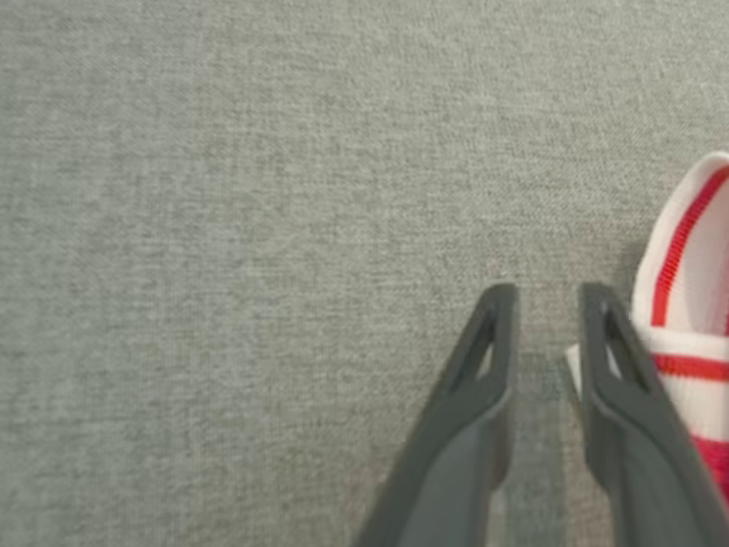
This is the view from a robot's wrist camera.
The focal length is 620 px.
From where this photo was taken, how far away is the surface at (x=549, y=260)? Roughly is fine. 13 cm
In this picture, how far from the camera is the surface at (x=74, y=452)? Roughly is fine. 11 cm
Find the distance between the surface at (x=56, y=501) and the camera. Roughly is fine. 10 cm
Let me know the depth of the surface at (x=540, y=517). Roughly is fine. 11 cm
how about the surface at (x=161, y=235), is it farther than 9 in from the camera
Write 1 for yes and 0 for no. 0
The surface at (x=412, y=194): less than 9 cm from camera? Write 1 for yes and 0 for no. 0
